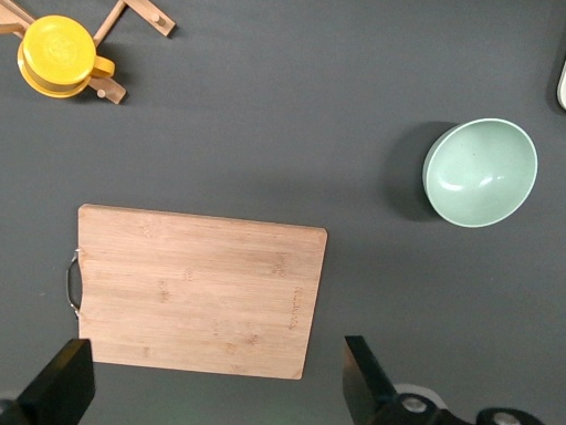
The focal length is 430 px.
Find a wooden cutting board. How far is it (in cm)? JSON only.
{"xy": [195, 292], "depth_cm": 59.5}
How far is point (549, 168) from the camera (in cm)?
56.6
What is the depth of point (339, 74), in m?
0.53
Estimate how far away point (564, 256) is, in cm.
60.2
